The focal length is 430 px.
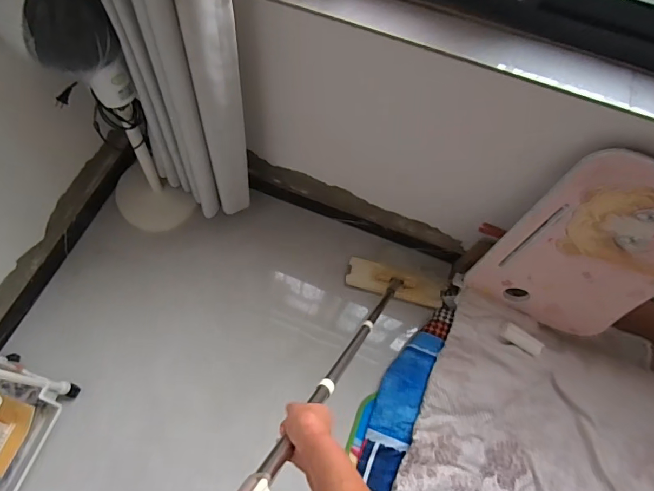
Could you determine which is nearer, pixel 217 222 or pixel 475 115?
pixel 475 115

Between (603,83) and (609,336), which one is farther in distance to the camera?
(609,336)

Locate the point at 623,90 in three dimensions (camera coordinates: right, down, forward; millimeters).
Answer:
(534, -284, 809)

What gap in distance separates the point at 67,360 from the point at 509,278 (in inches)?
49.82

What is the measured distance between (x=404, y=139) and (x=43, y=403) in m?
1.20

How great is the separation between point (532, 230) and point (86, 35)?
1060mm

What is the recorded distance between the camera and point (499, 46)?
0.83 metres

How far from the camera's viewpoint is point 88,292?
1.30m

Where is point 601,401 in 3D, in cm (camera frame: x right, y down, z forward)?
(74.0, 42.2, 126.0)

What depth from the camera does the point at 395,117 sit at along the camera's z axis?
1.23m

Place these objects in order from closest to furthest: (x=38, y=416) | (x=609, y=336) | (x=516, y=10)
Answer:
(x=516, y=10) < (x=38, y=416) < (x=609, y=336)

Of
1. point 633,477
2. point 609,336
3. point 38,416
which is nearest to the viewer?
point 38,416

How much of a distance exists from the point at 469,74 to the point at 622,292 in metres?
0.66

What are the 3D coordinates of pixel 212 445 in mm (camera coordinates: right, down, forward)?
(-309, 530, 1143)

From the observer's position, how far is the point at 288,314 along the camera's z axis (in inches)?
56.10

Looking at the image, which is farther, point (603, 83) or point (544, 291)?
point (544, 291)

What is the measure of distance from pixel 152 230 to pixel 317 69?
2.477 feet

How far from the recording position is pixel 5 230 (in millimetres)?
1088

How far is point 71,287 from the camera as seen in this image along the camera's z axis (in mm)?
1276

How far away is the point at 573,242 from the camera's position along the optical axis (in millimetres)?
1040

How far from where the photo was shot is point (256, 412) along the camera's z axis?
3.863 ft

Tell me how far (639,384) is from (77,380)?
1596mm

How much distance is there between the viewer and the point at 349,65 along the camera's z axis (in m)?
1.17
